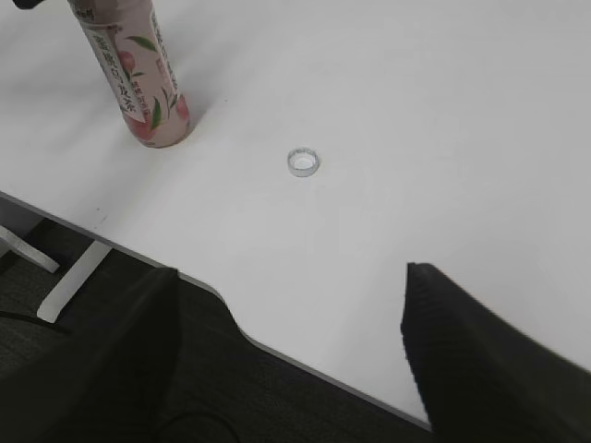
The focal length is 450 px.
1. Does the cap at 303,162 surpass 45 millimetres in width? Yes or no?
No.
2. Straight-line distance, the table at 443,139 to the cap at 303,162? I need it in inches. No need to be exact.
6
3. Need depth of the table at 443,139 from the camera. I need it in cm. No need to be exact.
45
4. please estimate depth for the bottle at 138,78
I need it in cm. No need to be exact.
39
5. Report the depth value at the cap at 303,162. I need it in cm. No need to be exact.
44
